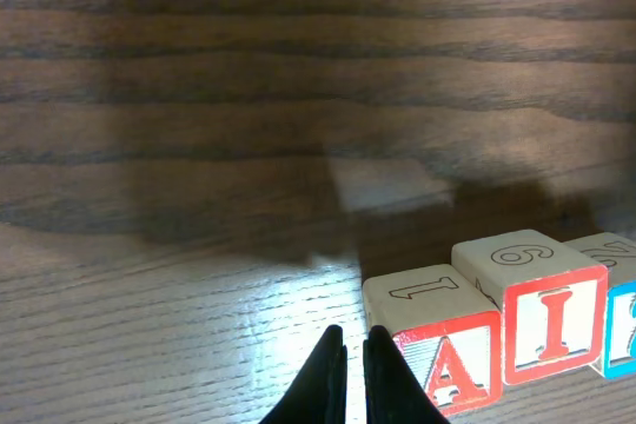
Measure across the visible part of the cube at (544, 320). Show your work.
Physical size ~ 4.2 cm
Edges: (518, 230), (560, 372)
Apparent size = sqrt((560 - 518)**2 + (372 - 230)**2) = 148 px
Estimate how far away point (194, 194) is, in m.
0.102
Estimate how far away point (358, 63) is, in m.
0.101
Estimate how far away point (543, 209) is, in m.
0.125
